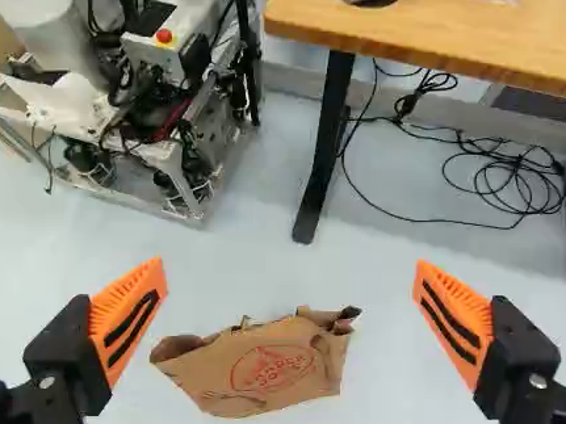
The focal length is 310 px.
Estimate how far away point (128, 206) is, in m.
0.975
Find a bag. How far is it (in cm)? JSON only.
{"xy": [238, 381], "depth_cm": 63.0}
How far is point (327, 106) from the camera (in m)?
0.704
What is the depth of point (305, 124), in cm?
117.1
